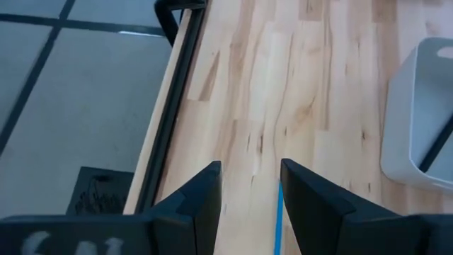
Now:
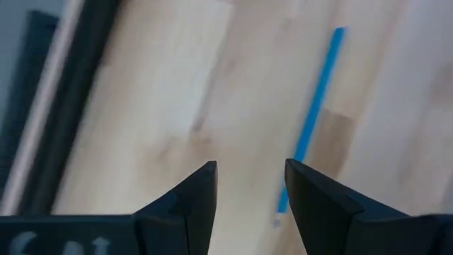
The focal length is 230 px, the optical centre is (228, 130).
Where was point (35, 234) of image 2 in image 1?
on the gripper
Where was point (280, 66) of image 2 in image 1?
[254, 204]
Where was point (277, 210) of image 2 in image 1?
out of view
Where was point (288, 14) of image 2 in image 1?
[252, 174]
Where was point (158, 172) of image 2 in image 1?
out of view
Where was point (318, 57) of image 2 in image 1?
[274, 195]
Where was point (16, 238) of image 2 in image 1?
on the gripper
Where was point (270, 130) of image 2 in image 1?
[256, 245]
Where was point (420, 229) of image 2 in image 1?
on the gripper
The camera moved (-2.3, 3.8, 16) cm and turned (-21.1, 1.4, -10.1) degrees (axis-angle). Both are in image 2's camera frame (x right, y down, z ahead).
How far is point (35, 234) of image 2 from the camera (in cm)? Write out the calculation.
Match in image 1: it moves with the camera, so can't triangulate
Estimated depth ~ 3.6 cm
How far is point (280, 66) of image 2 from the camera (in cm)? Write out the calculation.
Match in image 1: (254, 204)
Lens distortion: small
Corrected for the turn = (254, 204) rotated by (21.1, -1.4, 10.1) degrees = (242, 120)
Shift in y = 120 - 66 = 54 px
Pixels from centre = 120 - 130 = -10 px
Depth = (focal length * move down - pixels from centre * move ahead) / shift = (230 * 3.8 - (-10) * 16) / 54 = (874 - (-160)) / 54 = 1034 / 54 = 19.1 cm
